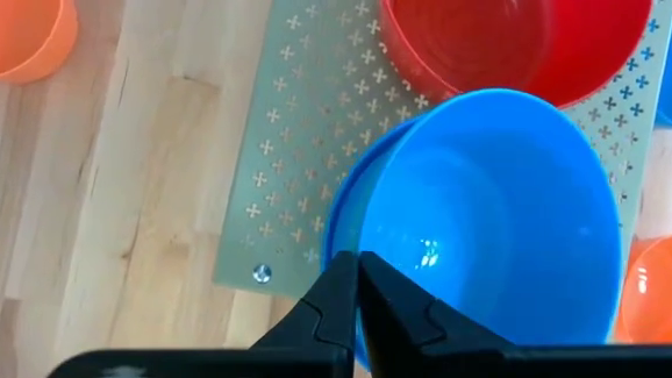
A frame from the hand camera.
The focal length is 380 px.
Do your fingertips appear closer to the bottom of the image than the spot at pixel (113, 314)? No
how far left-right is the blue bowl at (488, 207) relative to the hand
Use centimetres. 6.3 cm right
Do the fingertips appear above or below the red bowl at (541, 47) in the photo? Below
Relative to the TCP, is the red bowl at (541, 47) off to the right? Yes
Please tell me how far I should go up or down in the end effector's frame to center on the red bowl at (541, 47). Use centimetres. 6.5 cm up
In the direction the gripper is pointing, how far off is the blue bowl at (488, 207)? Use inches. About 2.6 in
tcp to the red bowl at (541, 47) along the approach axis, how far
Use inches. About 4.6 in
